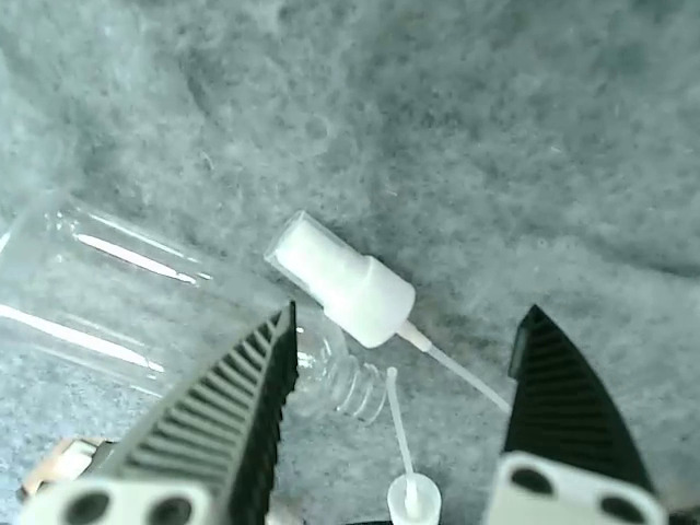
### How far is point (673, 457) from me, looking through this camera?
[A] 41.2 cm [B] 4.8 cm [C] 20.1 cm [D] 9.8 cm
[C]

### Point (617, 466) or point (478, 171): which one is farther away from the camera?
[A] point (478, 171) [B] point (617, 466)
[A]

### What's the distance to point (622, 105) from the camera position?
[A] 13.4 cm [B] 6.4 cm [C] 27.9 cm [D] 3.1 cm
[A]

